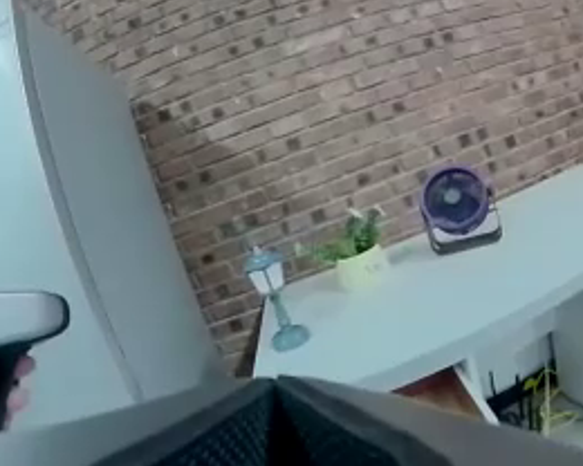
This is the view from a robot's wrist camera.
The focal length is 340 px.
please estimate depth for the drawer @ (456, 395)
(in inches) I'd say 22.2 inches.
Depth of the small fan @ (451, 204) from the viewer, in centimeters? The small fan @ (451, 204) sits about 71.2 centimeters away.
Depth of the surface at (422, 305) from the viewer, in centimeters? Looks like 57.0 centimeters.
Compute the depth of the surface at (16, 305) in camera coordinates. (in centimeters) Estimated at 14.2 centimeters.
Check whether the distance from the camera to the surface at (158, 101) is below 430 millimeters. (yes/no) no
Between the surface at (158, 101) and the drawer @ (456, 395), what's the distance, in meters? The distance is about 1.087 meters.
